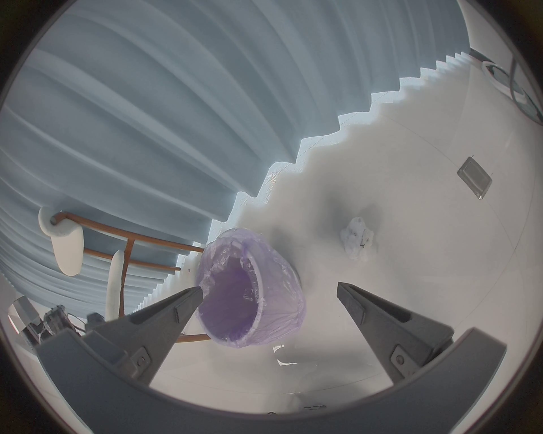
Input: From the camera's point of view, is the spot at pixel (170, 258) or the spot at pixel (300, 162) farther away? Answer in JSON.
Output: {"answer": "spot at pixel (170, 258)"}
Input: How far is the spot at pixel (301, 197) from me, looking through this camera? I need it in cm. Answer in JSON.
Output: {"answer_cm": 54.7}
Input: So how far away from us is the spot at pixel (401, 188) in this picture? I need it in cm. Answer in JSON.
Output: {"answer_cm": 34.9}
